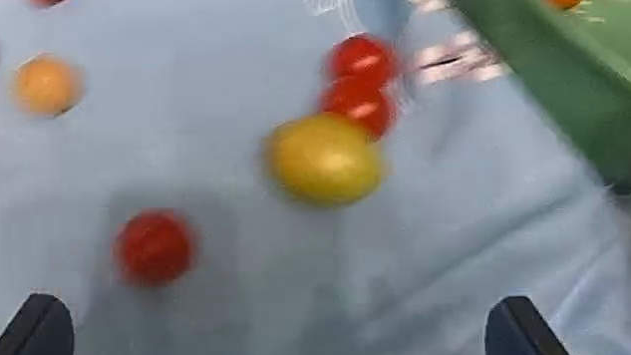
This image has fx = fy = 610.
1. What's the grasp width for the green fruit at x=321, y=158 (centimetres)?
Probably around 4.1 cm.
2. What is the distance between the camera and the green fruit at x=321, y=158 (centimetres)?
Maybe 22.8 cm.
